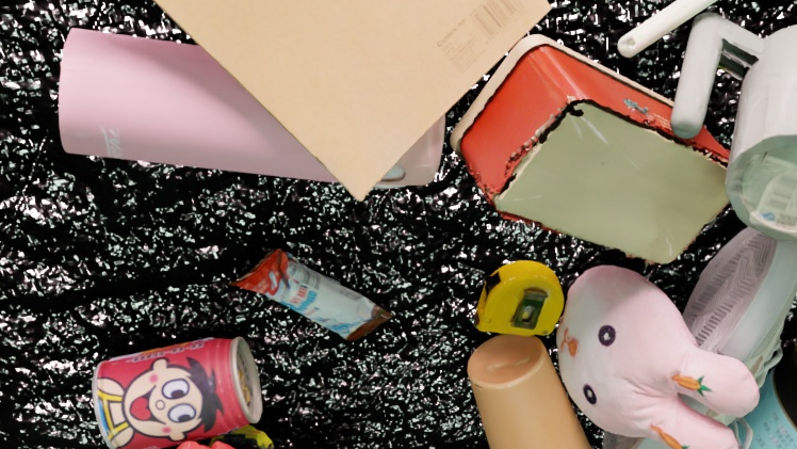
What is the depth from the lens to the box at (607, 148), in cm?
57.2
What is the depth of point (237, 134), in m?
0.516
